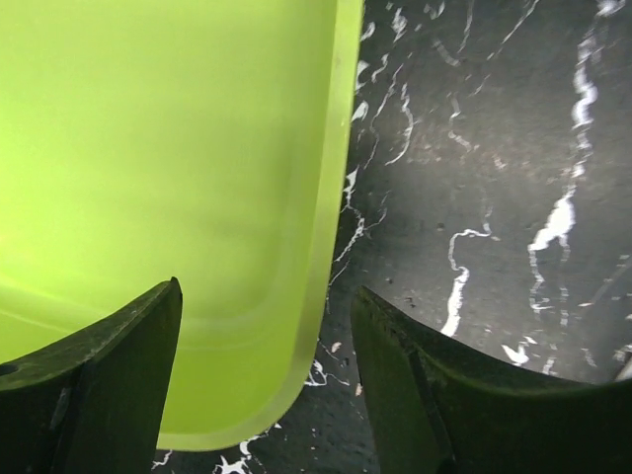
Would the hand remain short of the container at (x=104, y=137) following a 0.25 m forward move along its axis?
no

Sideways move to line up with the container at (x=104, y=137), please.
left by 0.10 m

